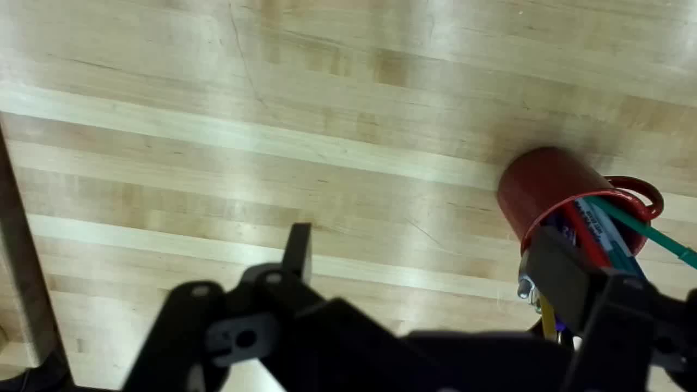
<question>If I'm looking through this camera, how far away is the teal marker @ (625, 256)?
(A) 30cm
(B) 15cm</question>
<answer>(A) 30cm</answer>
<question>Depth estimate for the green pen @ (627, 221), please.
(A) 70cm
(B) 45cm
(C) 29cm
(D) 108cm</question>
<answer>(C) 29cm</answer>
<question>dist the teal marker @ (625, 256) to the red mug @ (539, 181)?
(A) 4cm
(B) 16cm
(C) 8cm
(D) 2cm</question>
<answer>(C) 8cm</answer>
